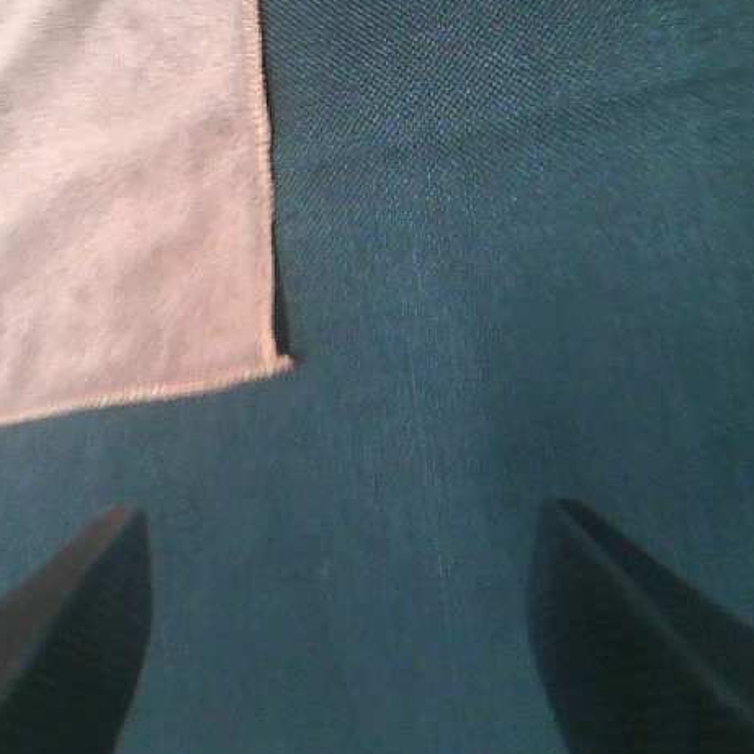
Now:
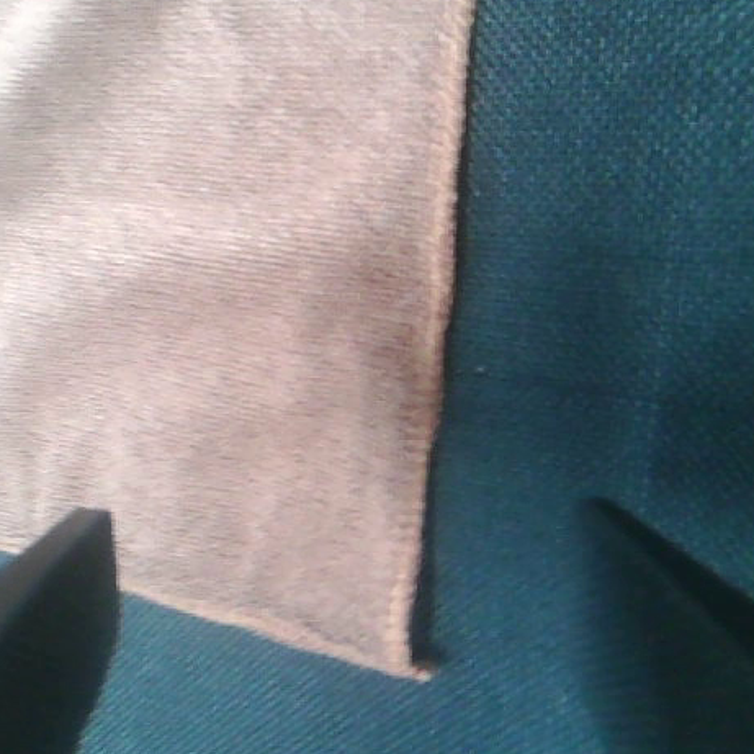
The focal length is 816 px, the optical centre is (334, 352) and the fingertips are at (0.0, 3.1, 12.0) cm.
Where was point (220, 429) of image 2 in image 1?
[137, 260]
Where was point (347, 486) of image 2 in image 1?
[225, 263]
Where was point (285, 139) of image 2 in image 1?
[164, 76]
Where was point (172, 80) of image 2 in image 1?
[93, 64]
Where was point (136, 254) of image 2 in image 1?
[74, 164]
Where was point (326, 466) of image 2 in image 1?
[210, 256]
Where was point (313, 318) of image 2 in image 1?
[190, 164]
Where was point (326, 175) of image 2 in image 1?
[190, 87]
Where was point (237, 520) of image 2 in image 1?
[154, 319]
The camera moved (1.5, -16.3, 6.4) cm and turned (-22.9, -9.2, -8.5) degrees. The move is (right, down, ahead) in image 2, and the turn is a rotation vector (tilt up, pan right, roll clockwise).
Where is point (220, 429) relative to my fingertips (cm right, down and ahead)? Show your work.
In image 1: (137, 260)
Lens distortion: small
Without the rotation = (137, 260) rotated by (22.9, 9.2, 8.5) degrees = (298, -122)
Disparity in y = -122 - 429 = -551 px
Pixels from centre = -122 - 352 = -474 px
Depth = (focal length * move down - pixels from centre * move ahead) / disparity = (816 * (-16.3) - (-474) * 6.4) / (-551) = (-13300.8 - (-3033.6)) / (-551) = -10267.2 / (-551) = 18.6 cm
Right of the camera = (x - centre x) * depth / focal length = (220 - 334) * 18.6 / 816 = -2.6 cm
Down from the camera = (y - centre y) * depth / focal length = (429 - 352) * 18.6 / 816 = 1.8 cm
From the fingertips = (right, down, depth) - fingertips = (-2.6, 1.8, 18.6) - (0.0, 3.1, 12.0) = (-2.6, -1.3, 6.6) cm
Is that point where the fingertips would close? no
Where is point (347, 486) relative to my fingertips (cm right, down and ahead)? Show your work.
In image 1: (225, 263)
Lens distortion: small
Without the rotation = (225, 263) rotated by (22.9, 9.2, 8.5) degrees = (395, -108)
Disparity in y = -108 - 486 = -594 px
Pixels from centre = -108 - 352 = -460 px
Depth = (focal length * move down - pixels from centre * move ahead) / disparity = (816 * (-16.3) - (-460) * 6.4) / (-594) = (-13300.8 - (-2944)) / (-594) = -10356.8 / (-594) = 17.4 cm
Right of the camera = (x - centre x) * depth / focal length = (347 - 334) * 17.4 / 816 = 0.3 cm
Down from the camera = (y - centre y) * depth / focal length = (486 - 352) * 17.4 / 816 = 2.9 cm
From the fingertips = (right, down, depth) - fingertips = (0.3, 2.9, 17.4) - (0.0, 3.1, 12.0) = (0.3, -0.2, 5.4) cm
Is that point where the fingertips would close? no
